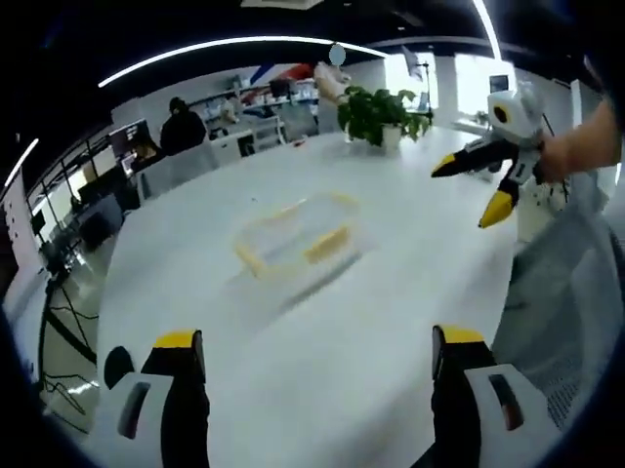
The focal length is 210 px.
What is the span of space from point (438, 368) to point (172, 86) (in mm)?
5377

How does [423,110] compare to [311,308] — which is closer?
[311,308]

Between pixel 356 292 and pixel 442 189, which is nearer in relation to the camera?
pixel 356 292

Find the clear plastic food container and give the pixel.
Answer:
(296, 234)

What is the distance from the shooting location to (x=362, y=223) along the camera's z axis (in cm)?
38.7

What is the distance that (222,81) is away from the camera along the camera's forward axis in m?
3.431

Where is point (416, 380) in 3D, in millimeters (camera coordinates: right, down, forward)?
(100, 147, 153)

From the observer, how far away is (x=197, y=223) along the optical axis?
18.81 inches

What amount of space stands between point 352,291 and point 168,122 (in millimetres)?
2474

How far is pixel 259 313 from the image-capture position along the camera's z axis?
0.818 ft

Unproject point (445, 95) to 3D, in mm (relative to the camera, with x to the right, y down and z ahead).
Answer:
(3195, -3498, 3542)

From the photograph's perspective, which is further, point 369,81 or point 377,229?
point 369,81

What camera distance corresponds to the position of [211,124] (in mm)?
3810

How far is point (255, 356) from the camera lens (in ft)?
0.656

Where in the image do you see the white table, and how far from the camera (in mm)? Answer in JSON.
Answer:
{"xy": [322, 322], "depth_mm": 231}

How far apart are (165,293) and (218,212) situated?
0.283 metres

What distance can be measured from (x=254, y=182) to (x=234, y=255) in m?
0.376

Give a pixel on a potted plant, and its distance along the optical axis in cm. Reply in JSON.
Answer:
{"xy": [383, 109], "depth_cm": 64.2}

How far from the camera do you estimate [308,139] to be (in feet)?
3.949

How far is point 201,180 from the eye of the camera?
2.725 ft
